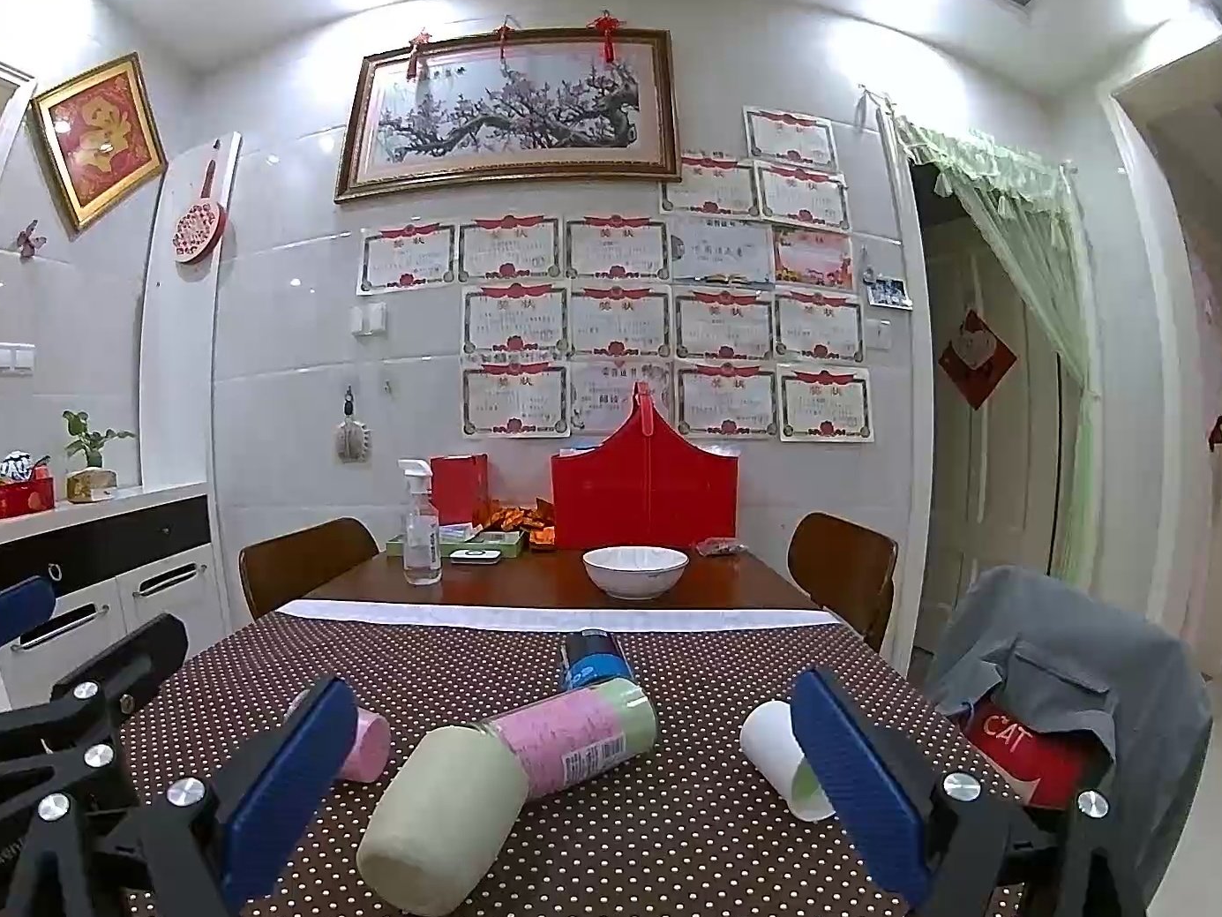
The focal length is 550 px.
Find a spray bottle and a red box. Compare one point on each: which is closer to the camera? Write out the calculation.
Spray bottle: at (421, 520), depth ≈ 92.0 cm
Red box: at (647, 488), depth ≈ 116.5 cm
Depths: 92.0 < 116.5
Closer to the camera: spray bottle
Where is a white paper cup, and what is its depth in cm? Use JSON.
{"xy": [769, 742], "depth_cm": 34.2}
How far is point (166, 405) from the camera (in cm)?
136.4
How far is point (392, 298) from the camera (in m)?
1.321
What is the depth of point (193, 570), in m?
1.331
